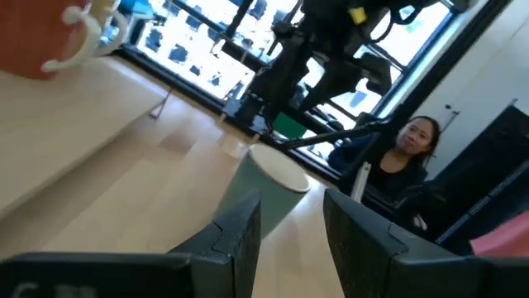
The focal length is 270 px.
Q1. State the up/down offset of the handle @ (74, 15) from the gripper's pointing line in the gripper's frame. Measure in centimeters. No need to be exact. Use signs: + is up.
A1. 10

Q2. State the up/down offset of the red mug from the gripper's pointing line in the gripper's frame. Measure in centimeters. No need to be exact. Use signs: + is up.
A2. 9

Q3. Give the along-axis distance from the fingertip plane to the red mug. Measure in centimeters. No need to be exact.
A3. 24

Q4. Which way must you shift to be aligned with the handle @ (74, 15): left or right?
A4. left

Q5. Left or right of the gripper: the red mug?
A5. left

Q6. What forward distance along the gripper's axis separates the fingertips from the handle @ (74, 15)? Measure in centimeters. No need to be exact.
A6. 24

